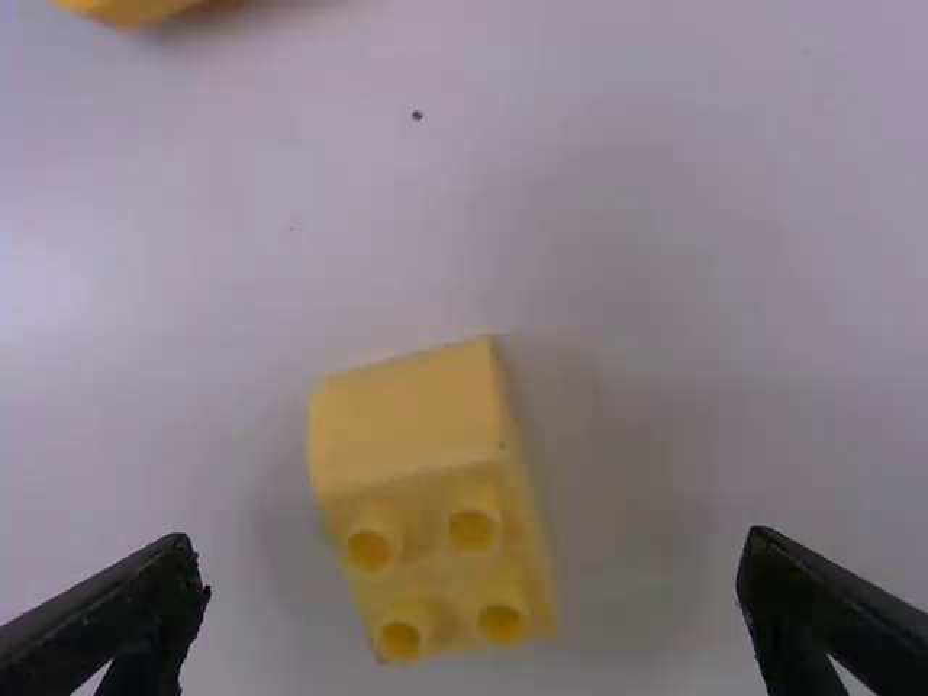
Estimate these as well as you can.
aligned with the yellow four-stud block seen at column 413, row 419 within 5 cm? yes
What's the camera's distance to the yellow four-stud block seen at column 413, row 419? Around 8.8 cm.
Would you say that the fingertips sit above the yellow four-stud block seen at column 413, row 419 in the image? No.
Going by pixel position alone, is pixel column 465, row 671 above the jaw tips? No.
